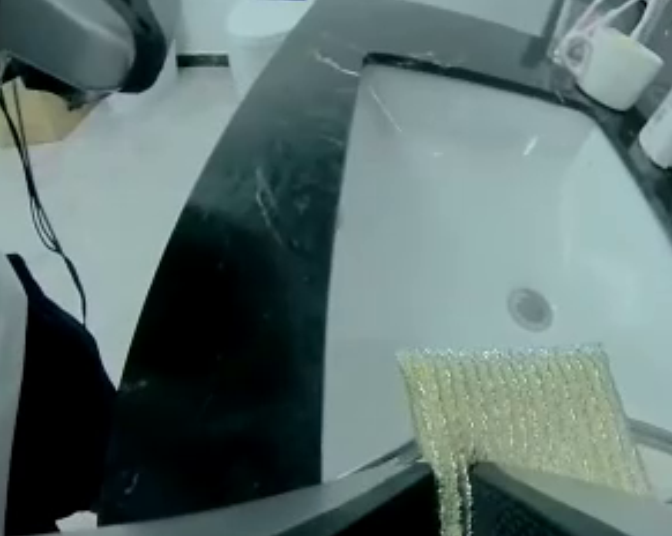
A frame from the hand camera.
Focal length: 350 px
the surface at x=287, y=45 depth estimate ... 37cm.
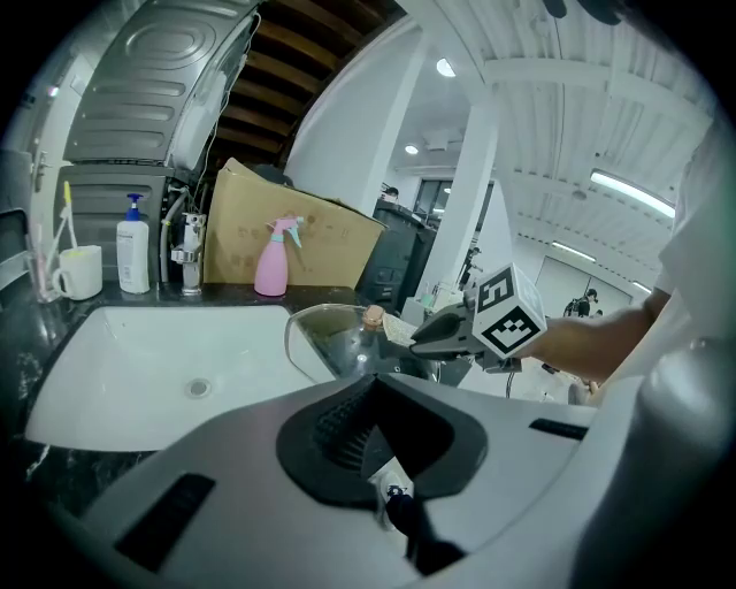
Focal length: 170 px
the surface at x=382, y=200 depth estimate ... 107cm.
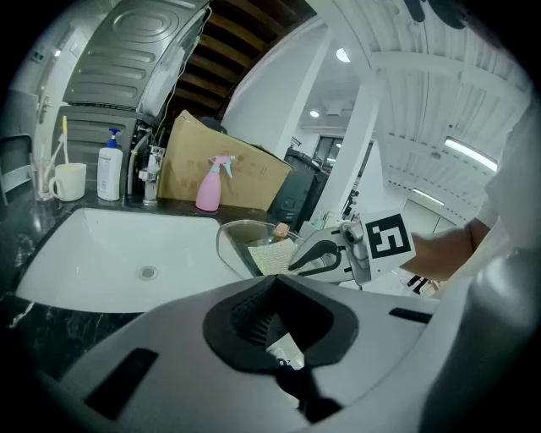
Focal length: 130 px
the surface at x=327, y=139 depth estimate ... 508cm.
